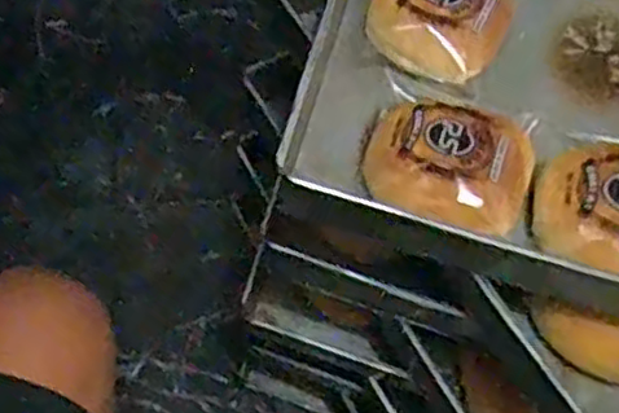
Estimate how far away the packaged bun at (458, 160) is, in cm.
51.1
